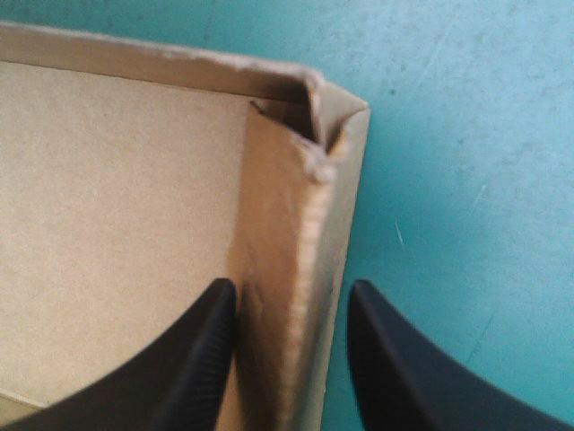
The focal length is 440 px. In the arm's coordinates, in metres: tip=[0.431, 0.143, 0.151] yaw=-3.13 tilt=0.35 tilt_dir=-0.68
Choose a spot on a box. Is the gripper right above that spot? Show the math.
Box: at (166, 168)
Spot straight below the gripper: (290, 311)
Error right in the image ~ -0.073 m
Error up in the image ~ 0.031 m
Image right, in the arm's axes = (cos(yaw), sin(yaw)) = (cos(-3.13), sin(-3.13)) = (-1.000, -0.012)
Image up, in the arm's axes = (-sin(yaw), cos(yaw)) = (0.012, -1.000)
Move = error right * image right + error up * image up = -0.073 * (-1.000, -0.012) + 0.031 * (0.012, -1.000) = (0.073, -0.030) m
Target = tip + move = (0.431, 0.143) + (0.073, -0.030) = (0.504, 0.113) m
Length of the move = sqrt(0.073**2 + (-0.030)**2) = 0.079 m
Lined up (within 0.02 m)? 0.079 >= 0.02, so no
